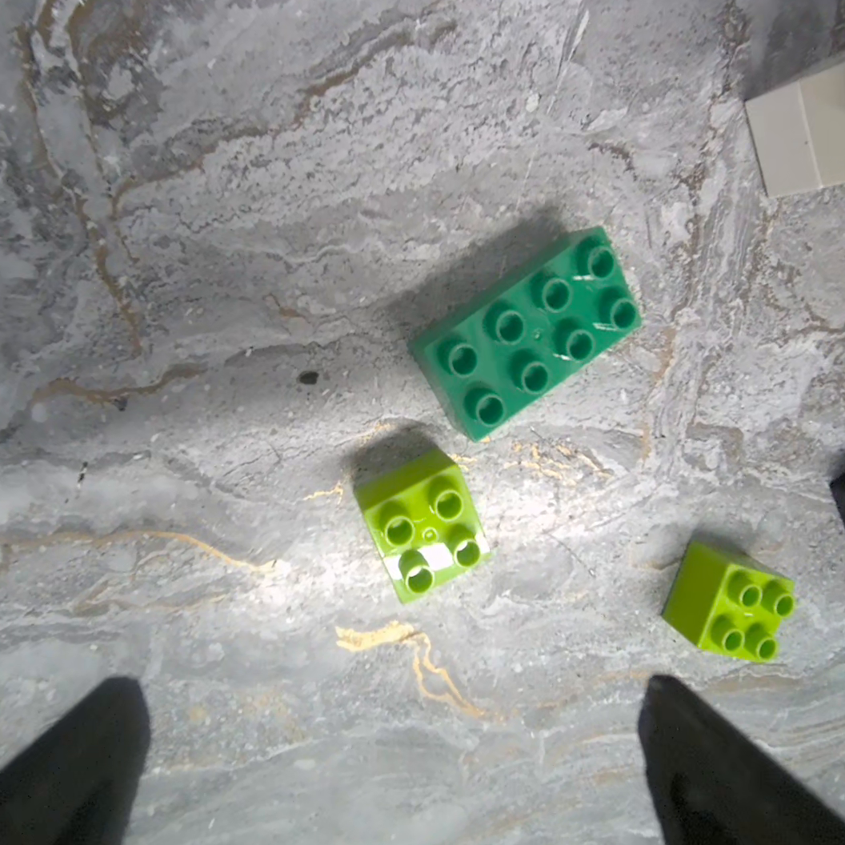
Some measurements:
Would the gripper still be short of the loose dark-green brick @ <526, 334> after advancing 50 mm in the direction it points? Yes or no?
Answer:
yes
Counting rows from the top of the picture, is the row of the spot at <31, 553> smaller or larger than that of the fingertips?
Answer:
smaller
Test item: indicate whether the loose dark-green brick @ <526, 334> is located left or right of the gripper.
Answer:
right
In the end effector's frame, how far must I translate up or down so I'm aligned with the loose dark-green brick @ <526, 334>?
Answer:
39 mm up
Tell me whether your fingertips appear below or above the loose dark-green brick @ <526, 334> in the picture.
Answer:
below
